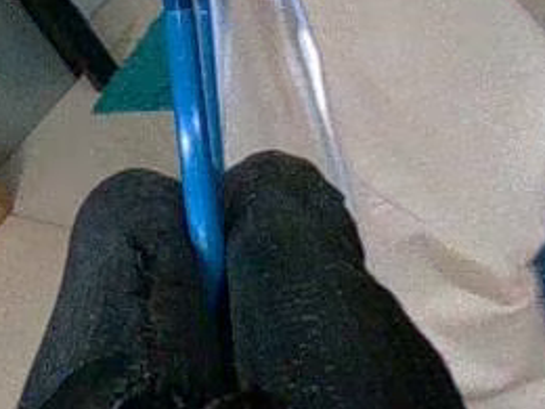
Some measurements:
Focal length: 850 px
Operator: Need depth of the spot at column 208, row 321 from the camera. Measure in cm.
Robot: It's roughly 7.2 centimetres from the lens.
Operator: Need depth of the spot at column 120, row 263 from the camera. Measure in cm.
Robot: It's roughly 7.4 centimetres from the lens.
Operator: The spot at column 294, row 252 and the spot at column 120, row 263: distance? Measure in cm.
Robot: Around 1.5 centimetres, point to point.
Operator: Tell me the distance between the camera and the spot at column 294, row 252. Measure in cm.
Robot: The depth is 7.5 centimetres.
